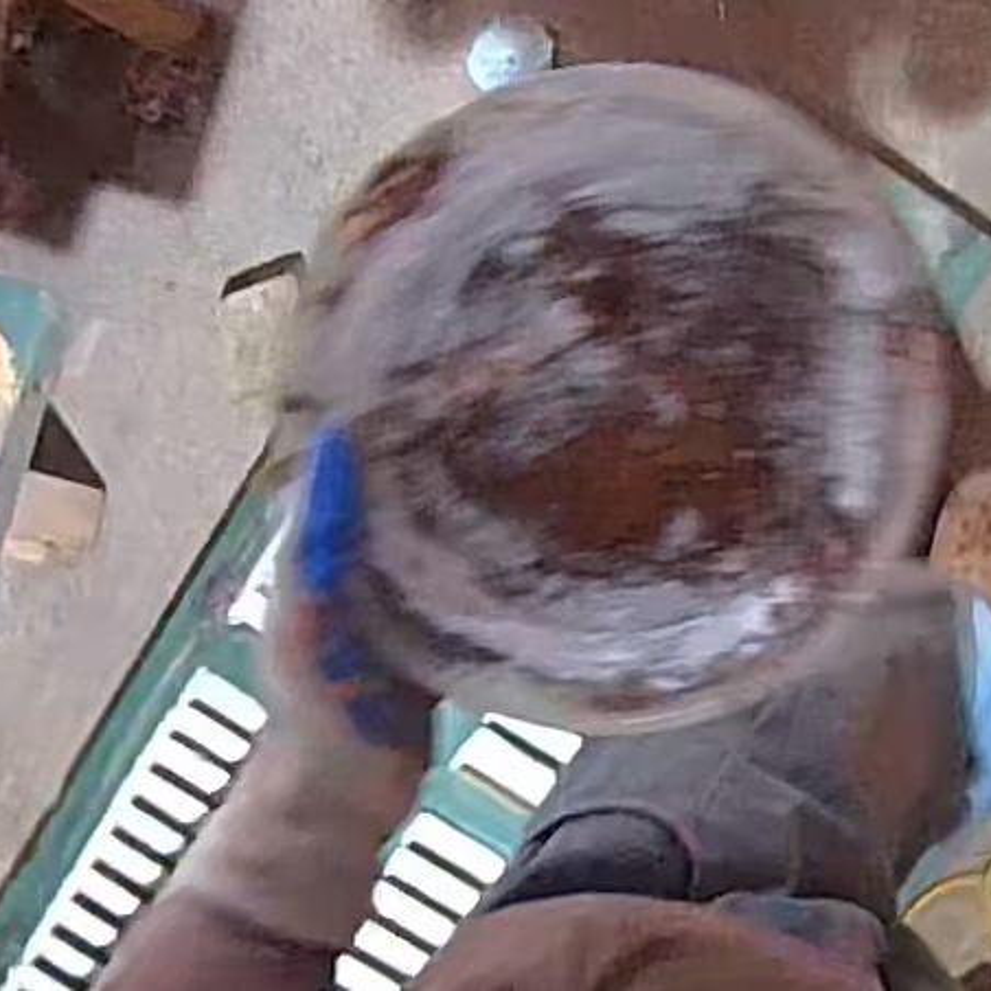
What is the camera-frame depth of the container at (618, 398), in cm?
43.3
